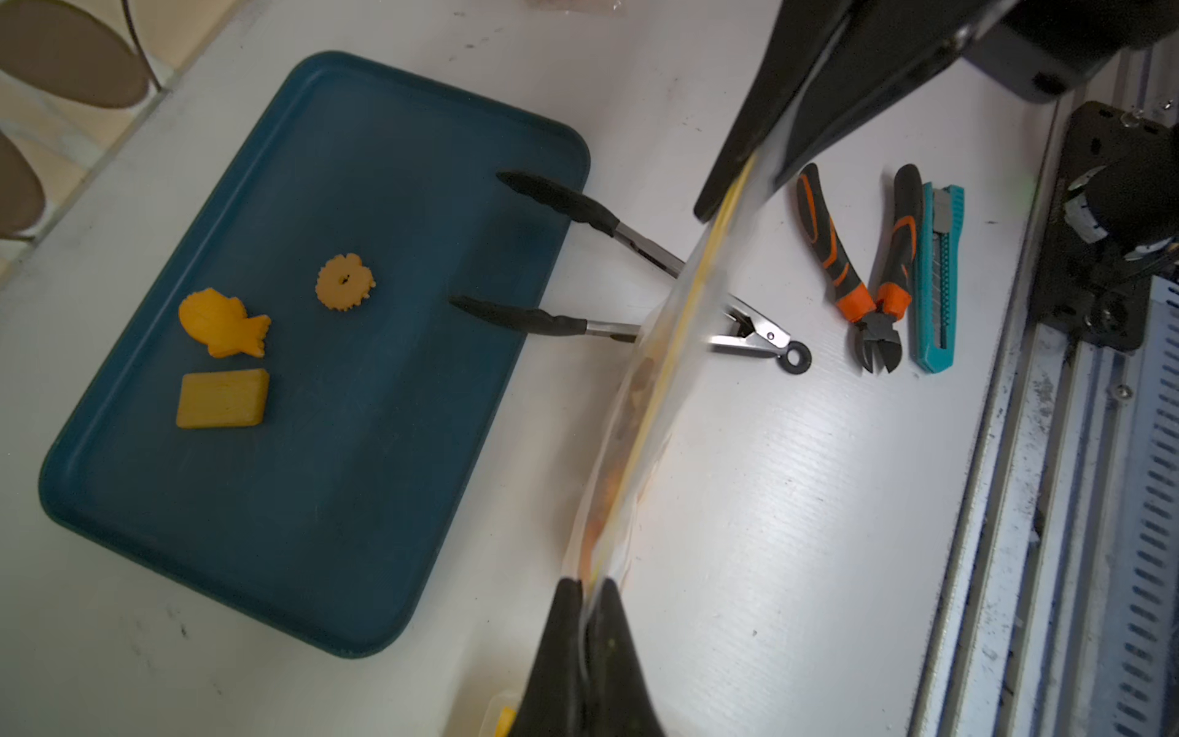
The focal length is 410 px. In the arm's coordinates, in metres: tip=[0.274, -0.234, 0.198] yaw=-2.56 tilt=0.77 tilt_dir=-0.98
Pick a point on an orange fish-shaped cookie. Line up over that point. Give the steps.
Orange fish-shaped cookie: at (220, 323)
Where the gripper would land: (591, 537)
Gap right in the image ≈ -0.260 m
Gap up in the image ≈ 0.134 m
Image right, in the arm's axes = (cos(yaw), sin(yaw)) = (cos(-2.56), sin(-2.56)) = (-0.836, -0.549)
Image up, in the arm's axes = (-sin(yaw), cos(yaw)) = (0.549, -0.836)
Move = gap right * image right + gap up * image up = -0.260 * (-0.836, -0.549) + 0.134 * (0.549, -0.836) = (0.291, 0.031) m
New position = tip + move = (0.274, -0.234) + (0.291, 0.031) = (0.565, -0.203) m
Distance to move = sqrt(0.291^2 + 0.031^2) = 0.293 m
Lined up before the move (within 0.02 m)? 0.293 >= 0.02, so no
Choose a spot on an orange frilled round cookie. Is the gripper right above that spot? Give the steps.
Orange frilled round cookie: at (346, 281)
Where the gripper would land: (591, 537)
Gap right in the image ≈ -0.184 m
Gap up in the image ≈ 0.170 m
Image right, in the arm's axes = (cos(yaw), sin(yaw)) = (cos(-2.56), sin(-2.56)) = (-0.836, -0.549)
Image up, in the arm's axes = (-sin(yaw), cos(yaw)) = (0.549, -0.836)
Move = gap right * image right + gap up * image up = -0.184 * (-0.836, -0.549) + 0.170 * (0.549, -0.836) = (0.247, -0.041) m
New position = tip + move = (0.274, -0.234) + (0.247, -0.041) = (0.521, -0.275) m
Distance to move = sqrt(0.247^2 + (-0.041)^2) = 0.250 m
Lined up (within 0.02 m)? 0.250 >= 0.02, so no
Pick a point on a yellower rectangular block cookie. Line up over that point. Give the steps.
Yellower rectangular block cookie: at (221, 398)
Where the gripper would land: (591, 537)
Gap right in the image ≈ -0.252 m
Gap up in the image ≈ 0.086 m
Image right, in the arm's axes = (cos(yaw), sin(yaw)) = (cos(-2.56), sin(-2.56)) = (-0.836, -0.549)
Image up, in the arm's axes = (-sin(yaw), cos(yaw)) = (0.549, -0.836)
Move = gap right * image right + gap up * image up = -0.252 * (-0.836, -0.549) + 0.086 * (0.549, -0.836) = (0.258, 0.066) m
New position = tip + move = (0.274, -0.234) + (0.258, 0.066) = (0.532, -0.168) m
Distance to move = sqrt(0.258^2 + 0.066^2) = 0.266 m
Lined up before the move (within 0.02 m)? 0.266 >= 0.02, so no
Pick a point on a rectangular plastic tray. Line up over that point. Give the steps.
Rectangular plastic tray: at (357, 447)
Where the gripper would land: (591, 537)
Gap right in the image ≈ -0.160 m
Gap up in the image ≈ 0.055 m
Image right, in the arm's axes = (cos(yaw), sin(yaw)) = (cos(-2.56), sin(-2.56)) = (-0.836, -0.549)
Image up, in the arm's axes = (-sin(yaw), cos(yaw)) = (0.549, -0.836)
Move = gap right * image right + gap up * image up = -0.160 * (-0.836, -0.549) + 0.055 * (0.549, -0.836) = (0.164, 0.042) m
New position = tip + move = (0.274, -0.234) + (0.164, 0.042) = (0.438, -0.192) m
Distance to move = sqrt(0.164^2 + 0.042^2) = 0.169 m
Lined up before the move (within 0.02 m)? 0.169 >= 0.02, so no
